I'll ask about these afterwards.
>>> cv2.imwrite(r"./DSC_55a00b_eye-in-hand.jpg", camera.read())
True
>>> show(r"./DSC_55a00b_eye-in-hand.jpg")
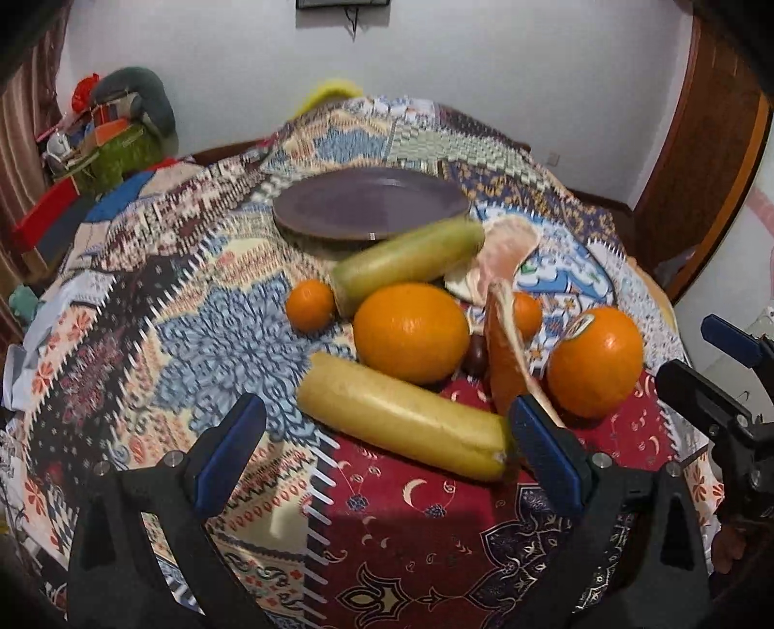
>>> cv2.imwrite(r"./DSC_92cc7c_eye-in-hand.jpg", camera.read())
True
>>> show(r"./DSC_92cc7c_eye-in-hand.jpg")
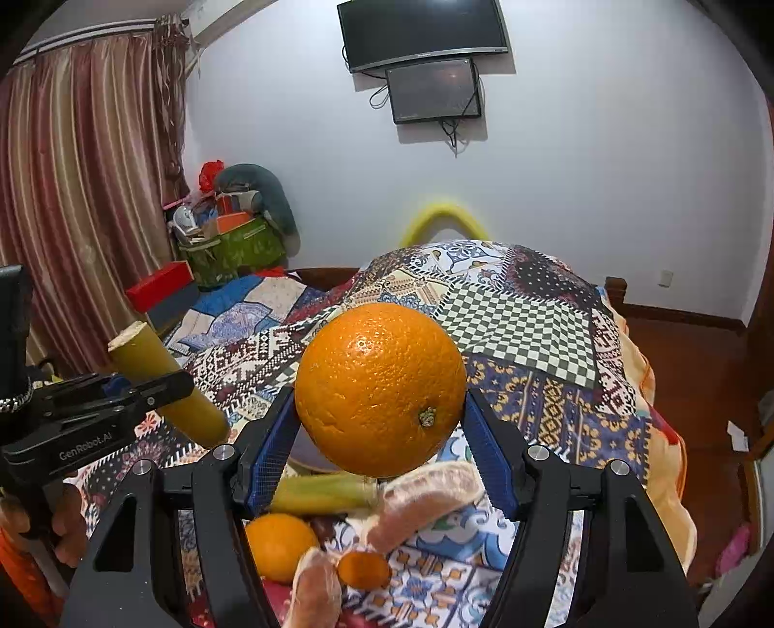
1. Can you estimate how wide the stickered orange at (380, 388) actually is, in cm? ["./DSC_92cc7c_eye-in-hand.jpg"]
6.0
